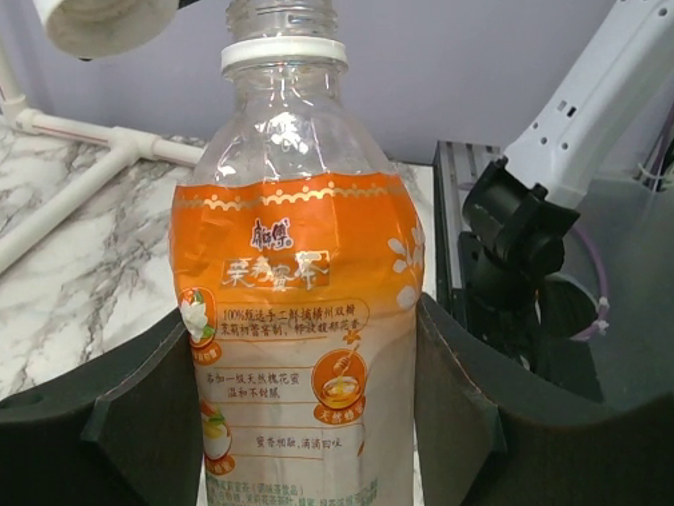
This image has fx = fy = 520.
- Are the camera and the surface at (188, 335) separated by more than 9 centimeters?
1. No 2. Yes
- 2.
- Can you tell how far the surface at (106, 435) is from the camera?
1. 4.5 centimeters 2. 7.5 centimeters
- 2.
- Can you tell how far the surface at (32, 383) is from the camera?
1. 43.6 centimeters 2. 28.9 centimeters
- 1.
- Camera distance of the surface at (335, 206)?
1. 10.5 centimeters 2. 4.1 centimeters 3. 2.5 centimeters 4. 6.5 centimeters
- 1.
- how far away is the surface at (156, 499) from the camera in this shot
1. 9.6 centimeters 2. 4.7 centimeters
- 1.
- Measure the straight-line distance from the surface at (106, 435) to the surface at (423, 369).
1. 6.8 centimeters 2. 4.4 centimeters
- 1.
